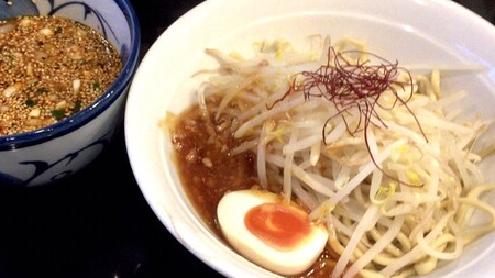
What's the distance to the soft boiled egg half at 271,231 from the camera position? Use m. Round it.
approximately 0.54m
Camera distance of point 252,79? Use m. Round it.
approximately 0.60m
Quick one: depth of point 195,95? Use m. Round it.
approximately 0.60m
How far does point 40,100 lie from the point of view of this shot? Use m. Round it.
approximately 0.57m
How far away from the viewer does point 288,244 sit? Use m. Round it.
approximately 0.53m
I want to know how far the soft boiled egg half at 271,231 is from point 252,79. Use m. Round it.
approximately 0.10m
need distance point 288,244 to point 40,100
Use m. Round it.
approximately 0.16m
